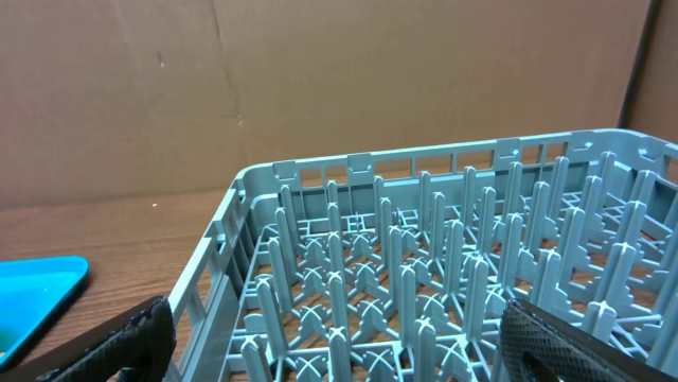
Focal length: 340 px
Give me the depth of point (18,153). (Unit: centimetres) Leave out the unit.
60
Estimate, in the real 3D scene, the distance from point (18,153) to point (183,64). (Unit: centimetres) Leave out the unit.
35
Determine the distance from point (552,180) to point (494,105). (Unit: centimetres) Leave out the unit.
23
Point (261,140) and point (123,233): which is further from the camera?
point (261,140)
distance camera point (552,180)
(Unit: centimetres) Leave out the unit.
40
